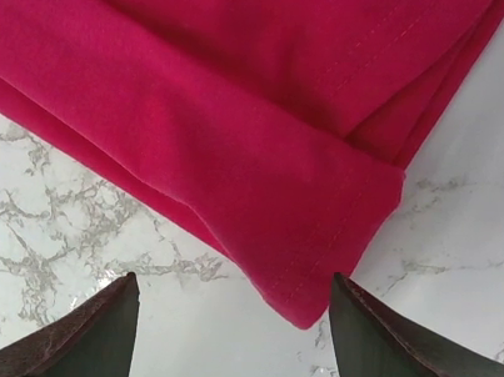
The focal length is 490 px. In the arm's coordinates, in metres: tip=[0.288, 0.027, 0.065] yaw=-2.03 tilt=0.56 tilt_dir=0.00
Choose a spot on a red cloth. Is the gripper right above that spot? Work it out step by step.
Red cloth: at (254, 75)
Going straight down, the gripper lands at: (254, 253)
Gap right in the image ≈ -0.004 m
Gap up in the image ≈ 0.059 m
Image right, in the arm's axes = (cos(yaw), sin(yaw)) = (cos(-2.03), sin(-2.03)) = (-0.443, -0.896)
Image up, in the arm's axes = (-sin(yaw), cos(yaw)) = (0.896, -0.443)
Move = gap right × image right + gap up × image up = -0.004 × (-0.443, -0.896) + 0.059 × (0.896, -0.443) = (0.055, -0.023) m
Target = tip + move = (0.288, 0.027) + (0.055, -0.023) = (0.343, 0.004) m
Length of the move = √(0.055² + (-0.023)²) = 0.060 m
Lined up (within 0.02 m)? 0.060 ≥ 0.02, so no
